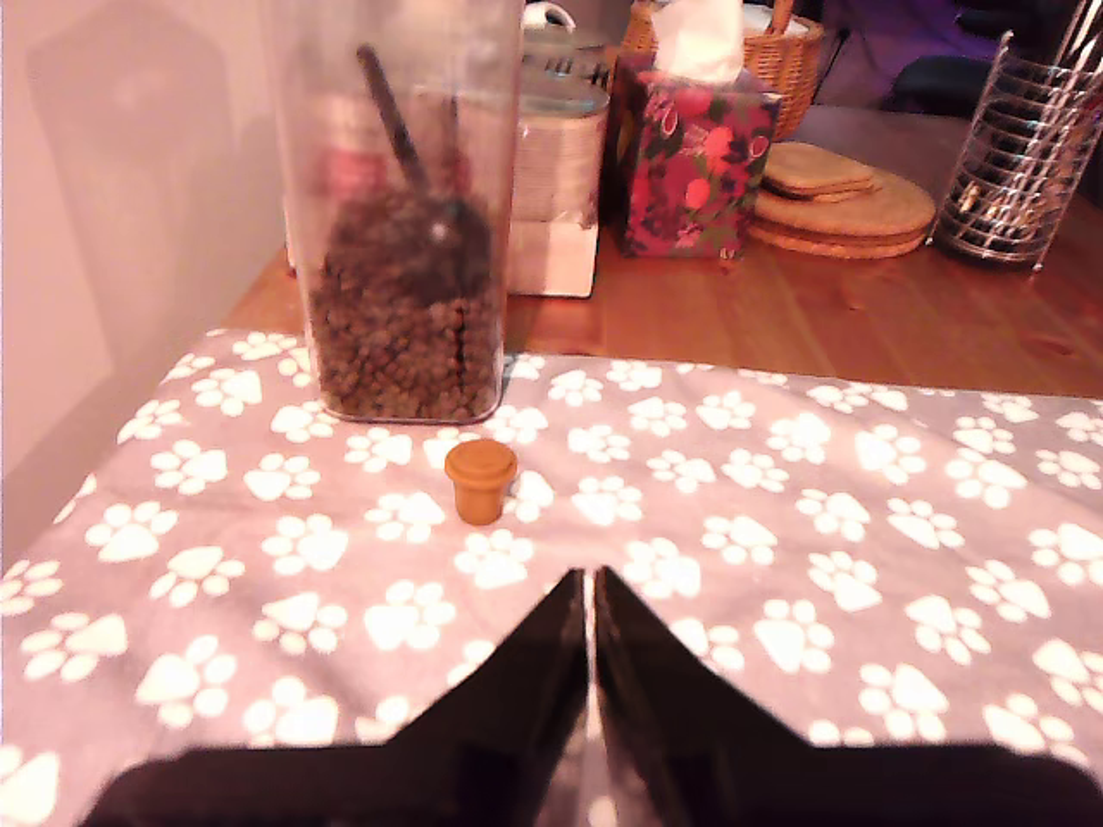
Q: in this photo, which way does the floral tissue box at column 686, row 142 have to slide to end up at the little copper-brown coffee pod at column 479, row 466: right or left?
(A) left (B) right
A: A
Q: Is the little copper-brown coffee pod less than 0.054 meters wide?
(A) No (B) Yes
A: B
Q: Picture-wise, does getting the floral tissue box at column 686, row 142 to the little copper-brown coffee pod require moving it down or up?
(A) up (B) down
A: B
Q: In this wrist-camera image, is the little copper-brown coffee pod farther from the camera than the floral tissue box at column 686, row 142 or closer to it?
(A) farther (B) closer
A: B
